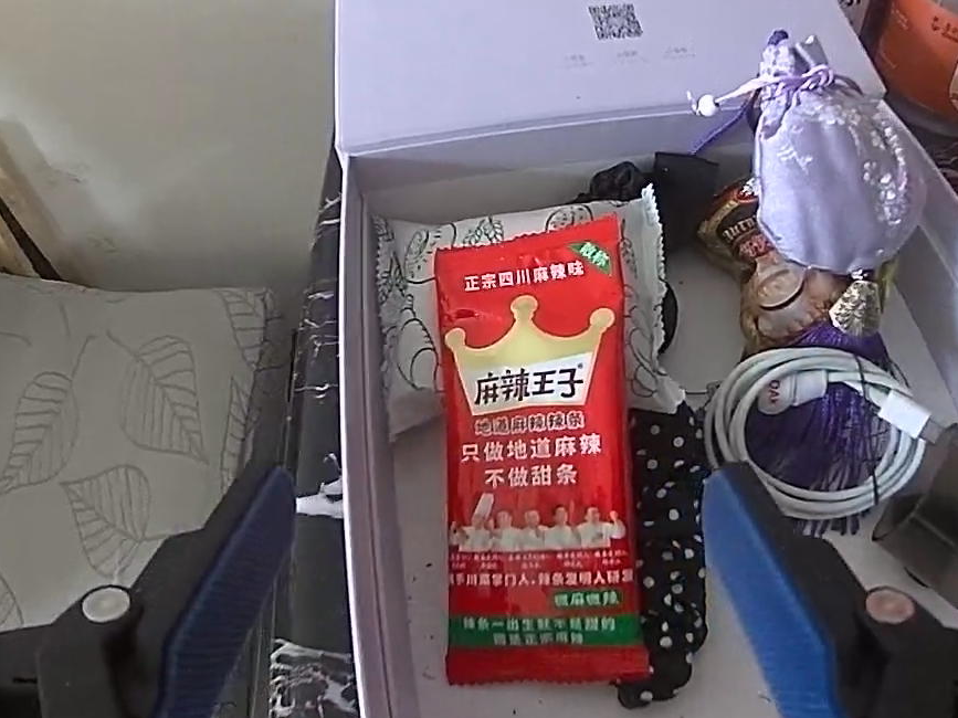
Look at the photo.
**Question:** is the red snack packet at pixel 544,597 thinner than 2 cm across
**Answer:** no

